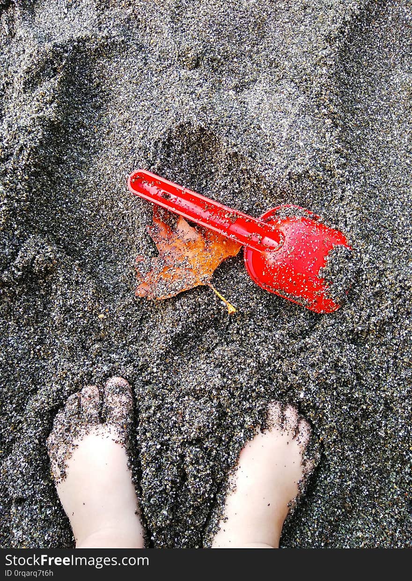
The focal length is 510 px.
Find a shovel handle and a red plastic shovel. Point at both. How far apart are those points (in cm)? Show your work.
Shovel handle: pixel (205, 211), depth ≈ 39.4 cm
Red plastic shovel: pixel (263, 239), depth ≈ 39.3 cm
Offset in the image plane ≈ 5.0 cm
Depth offset = 39.4 − 39.3 = 0.1 cm
Total distance = √(offset in the image plane² + depth offset²) = √(5.0² + 0.1²) = 5.0 cm
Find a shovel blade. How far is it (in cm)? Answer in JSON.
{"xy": [297, 259], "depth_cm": 38.8}
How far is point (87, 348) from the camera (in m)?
0.396
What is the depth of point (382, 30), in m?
0.447
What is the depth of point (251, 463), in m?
0.371
